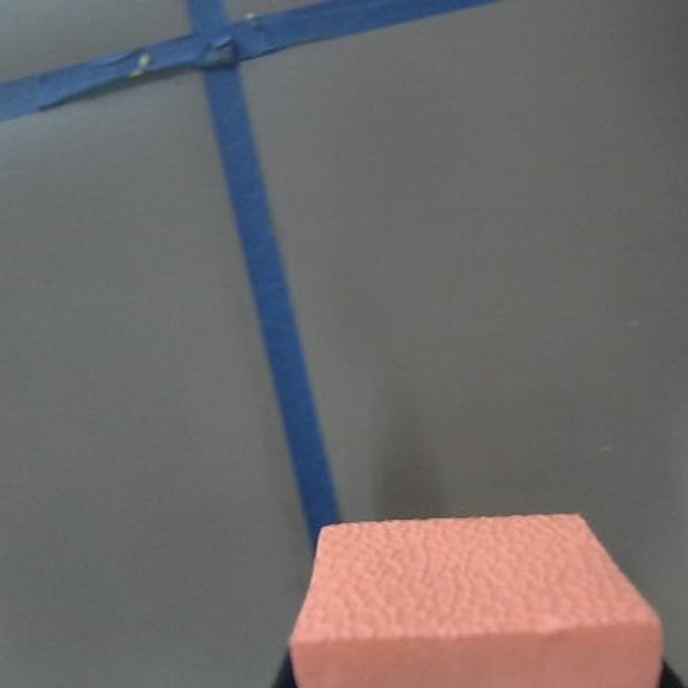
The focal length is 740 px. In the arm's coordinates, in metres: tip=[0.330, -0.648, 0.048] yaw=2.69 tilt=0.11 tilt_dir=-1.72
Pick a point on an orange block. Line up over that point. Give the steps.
Orange block: at (456, 639)
Where the gripper would land: (463, 649)
Error right in the image ≈ -0.002 m
Error up in the image ≈ 0.018 m
Image right, in the arm's axes = (cos(yaw), sin(yaw)) = (cos(2.69), sin(2.69)) = (-0.900, 0.436)
Image up, in the arm's axes = (-sin(yaw), cos(yaw)) = (-0.436, -0.900)
Move = error right × image right + error up × image up = -0.002 × (-0.900, 0.436) + 0.018 × (-0.436, -0.900) = (-0.006, -0.017) m
Goal = tip + move = (0.330, -0.648) + (-0.006, -0.017) = (0.324, -0.665) m
Distance to move = √((-0.006)² + (-0.017)²) = 0.018 m
Lined up before the move (within 0.02 m)? 0.018 < 0.02, so yes
